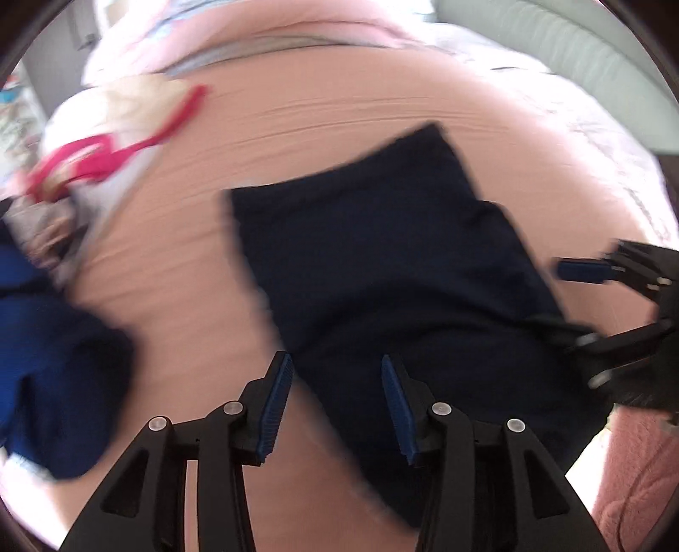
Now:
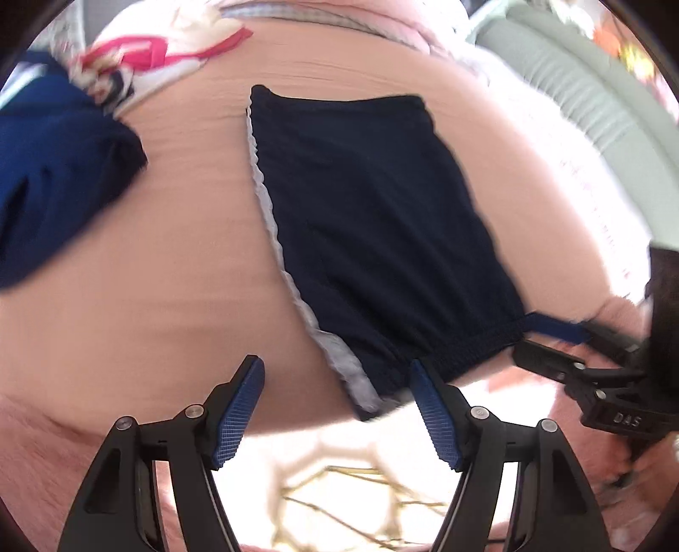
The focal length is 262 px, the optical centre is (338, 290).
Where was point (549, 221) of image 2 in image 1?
[547, 201]
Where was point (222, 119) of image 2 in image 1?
[209, 217]
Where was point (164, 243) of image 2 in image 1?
[199, 354]
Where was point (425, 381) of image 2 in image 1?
on the gripper
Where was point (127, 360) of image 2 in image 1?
hidden
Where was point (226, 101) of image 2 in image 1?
[207, 194]
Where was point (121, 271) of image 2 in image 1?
[171, 382]
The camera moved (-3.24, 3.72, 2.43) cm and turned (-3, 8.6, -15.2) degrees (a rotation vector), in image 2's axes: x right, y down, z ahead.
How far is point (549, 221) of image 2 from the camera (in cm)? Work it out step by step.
In image 1: (547, 201)
Lens distortion: too large to triangulate
Depth by eye ~ 27.8 cm
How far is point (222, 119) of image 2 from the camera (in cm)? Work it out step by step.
In image 1: (209, 217)
Lens distortion: too large to triangulate
Depth by eye ~ 19.1 cm
